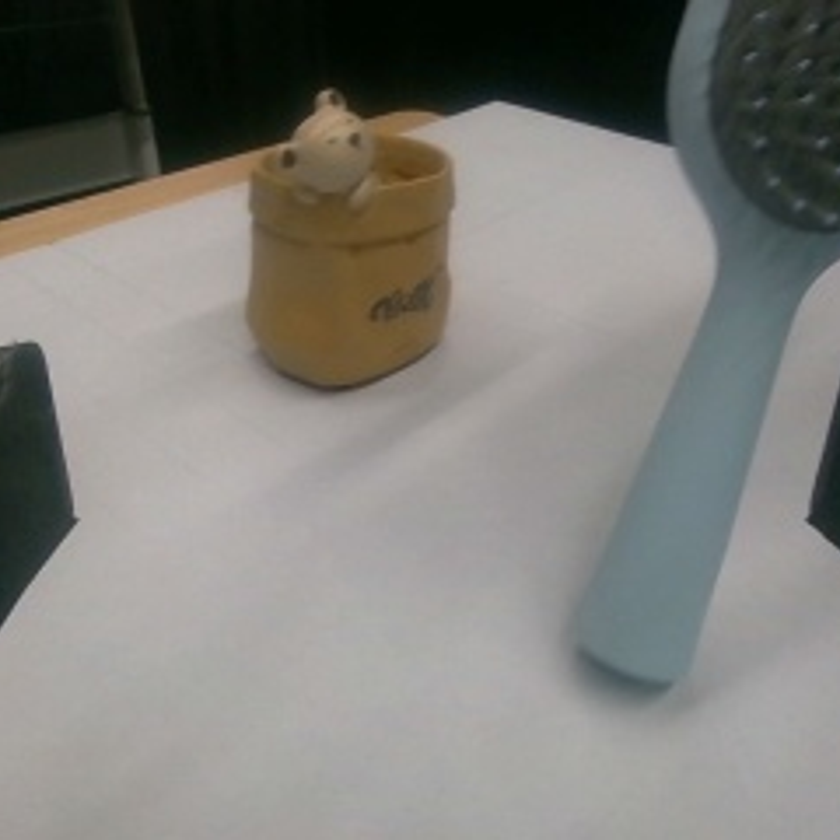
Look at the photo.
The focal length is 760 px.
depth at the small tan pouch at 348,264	10.5 in
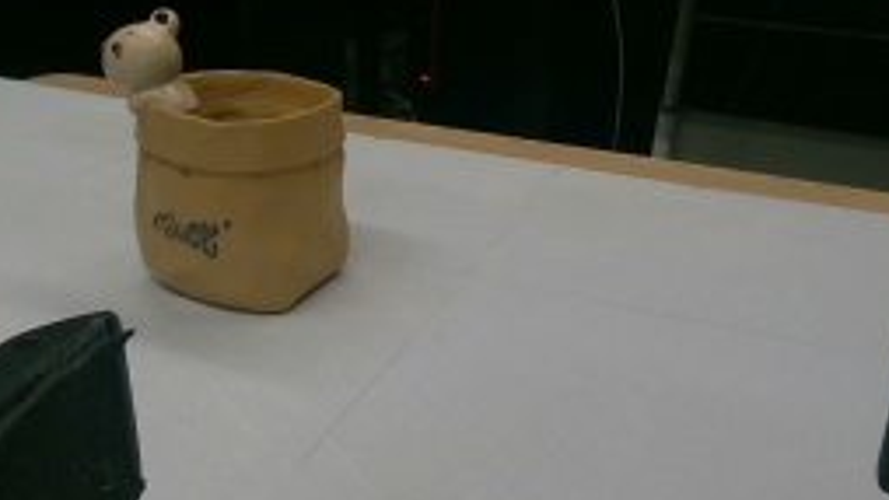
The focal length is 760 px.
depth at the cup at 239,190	10.6 in
